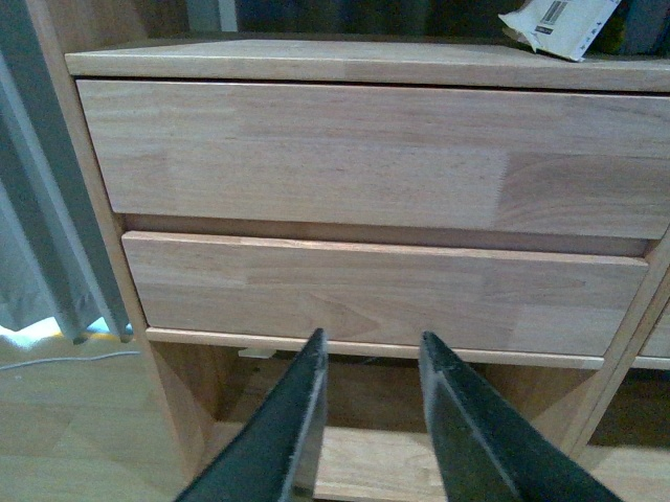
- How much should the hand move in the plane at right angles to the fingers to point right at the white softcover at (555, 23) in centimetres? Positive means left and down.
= [-19.4, -6.5]
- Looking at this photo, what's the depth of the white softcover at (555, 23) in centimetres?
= 37.9
